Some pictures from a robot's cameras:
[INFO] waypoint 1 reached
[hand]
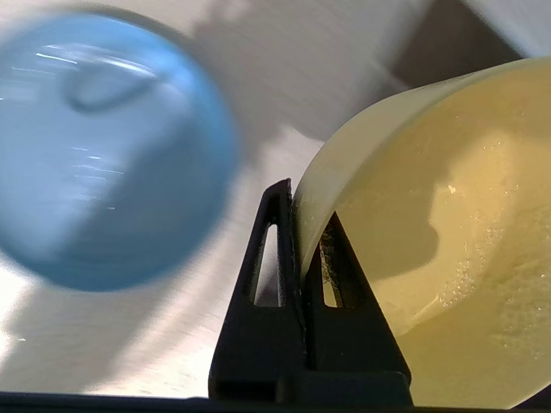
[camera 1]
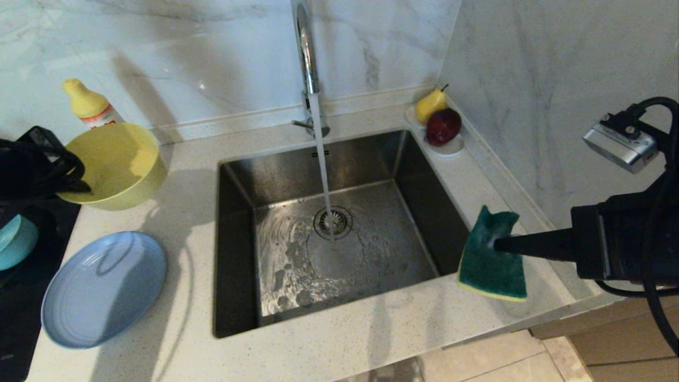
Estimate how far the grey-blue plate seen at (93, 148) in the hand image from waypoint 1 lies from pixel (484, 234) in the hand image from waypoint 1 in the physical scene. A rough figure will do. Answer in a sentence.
The grey-blue plate seen at (93, 148) in the hand image from waypoint 1 lies at a distance from pixel (484, 234) in the hand image from waypoint 1 of about 263 millimetres.

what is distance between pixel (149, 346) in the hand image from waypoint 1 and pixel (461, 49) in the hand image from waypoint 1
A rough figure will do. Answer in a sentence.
The straight-line distance between pixel (149, 346) in the hand image from waypoint 1 and pixel (461, 49) in the hand image from waypoint 1 is 411 millimetres.

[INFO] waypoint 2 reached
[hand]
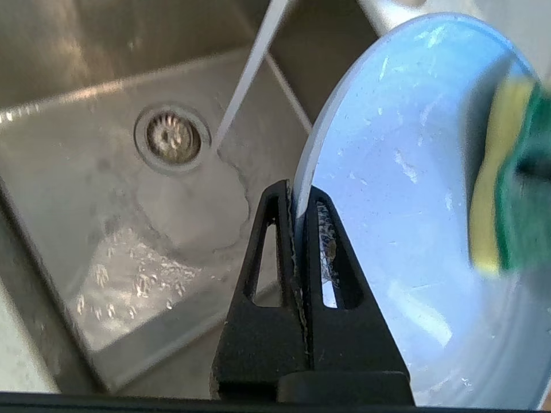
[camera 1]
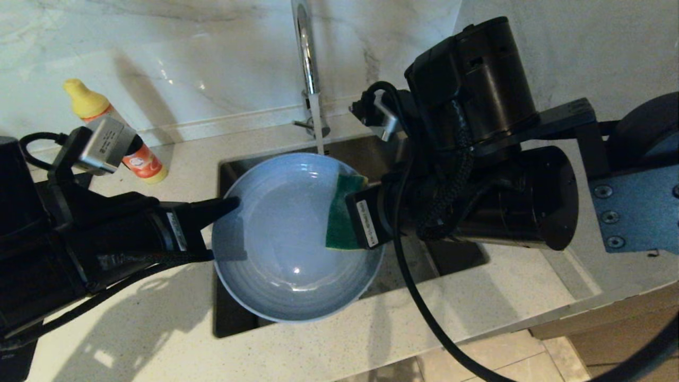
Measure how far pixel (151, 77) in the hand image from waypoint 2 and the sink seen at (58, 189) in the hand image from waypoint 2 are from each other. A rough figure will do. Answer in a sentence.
distance from pixel (151, 77) in the hand image from waypoint 2 to the sink seen at (58, 189) in the hand image from waypoint 2 is roughly 211 millimetres

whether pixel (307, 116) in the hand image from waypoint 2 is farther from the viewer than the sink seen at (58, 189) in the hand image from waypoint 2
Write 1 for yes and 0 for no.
1

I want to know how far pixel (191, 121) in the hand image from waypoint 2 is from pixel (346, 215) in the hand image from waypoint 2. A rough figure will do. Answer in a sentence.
The straight-line distance between pixel (191, 121) in the hand image from waypoint 2 and pixel (346, 215) in the hand image from waypoint 2 is 449 millimetres.

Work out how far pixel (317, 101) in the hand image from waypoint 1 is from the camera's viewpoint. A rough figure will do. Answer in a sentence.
Pixel (317, 101) in the hand image from waypoint 1 appears at a camera distance of 334 millimetres.

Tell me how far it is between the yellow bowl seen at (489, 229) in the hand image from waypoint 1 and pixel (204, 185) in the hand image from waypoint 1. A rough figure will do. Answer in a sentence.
The Euclidean distance from the yellow bowl seen at (489, 229) in the hand image from waypoint 1 to pixel (204, 185) in the hand image from waypoint 1 measures 215 millimetres.

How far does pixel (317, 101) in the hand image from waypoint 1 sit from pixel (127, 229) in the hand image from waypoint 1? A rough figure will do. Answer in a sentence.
The 3D distance between pixel (127, 229) in the hand image from waypoint 1 and pixel (317, 101) in the hand image from waypoint 1 comes to 197 millimetres.

